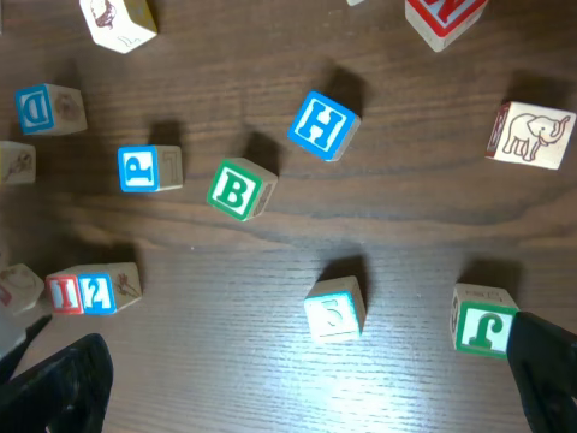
Query: What's the camera depth reading for pixel 396,257? I need it in centimeters. Just the number.
Result: 24.8
Query: Along the viewing direction, how far away is pixel 298,377? I need it in centimeters. Just the number.
Result: 28.1
Query: Need depth of pixel 503,405 from the camera. I need it in centimeters. Just the number.
Result: 24.2
Query: I want to know how far pixel 404,224 is from the camera. I need it in centimeters. Just the number.
Result: 24.3
Query: I'd like to know which is nearer the camera: pixel 400,218 or pixel 152,393.
Result: pixel 400,218
Query: depth of pixel 67,239
I need it in centimeters. Just the number.
Result: 32.4
Query: So how far is pixel 400,218 from pixel 67,239? I need it in centimeters. Just the number.
Result: 26.5
